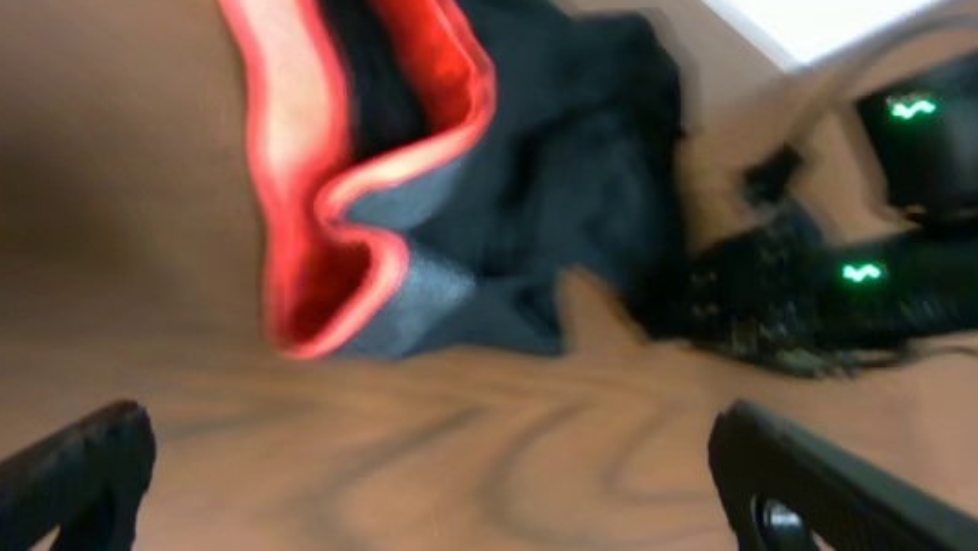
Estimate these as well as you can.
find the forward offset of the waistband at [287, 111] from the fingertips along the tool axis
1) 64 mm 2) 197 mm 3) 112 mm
2) 197 mm
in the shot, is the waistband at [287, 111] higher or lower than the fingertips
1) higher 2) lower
1) higher
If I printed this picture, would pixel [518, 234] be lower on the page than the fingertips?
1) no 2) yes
1) no
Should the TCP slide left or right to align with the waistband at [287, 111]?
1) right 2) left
2) left
